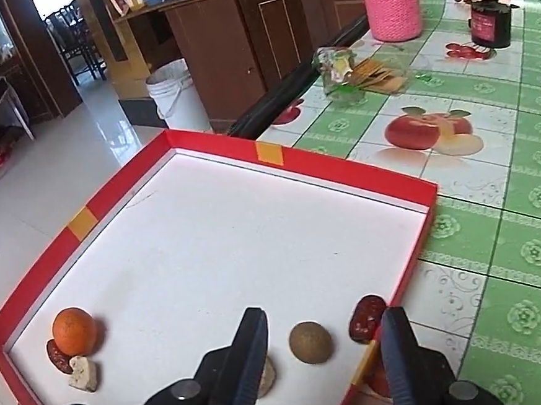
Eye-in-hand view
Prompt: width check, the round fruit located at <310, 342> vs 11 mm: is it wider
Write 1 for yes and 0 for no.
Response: 1

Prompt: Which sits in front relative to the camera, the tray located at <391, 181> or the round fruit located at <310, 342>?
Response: Should be the round fruit.

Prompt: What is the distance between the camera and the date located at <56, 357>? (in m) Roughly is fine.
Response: Estimated at 0.20 m.

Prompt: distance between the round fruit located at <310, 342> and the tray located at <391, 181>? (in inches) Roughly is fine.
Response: Around 5 in.

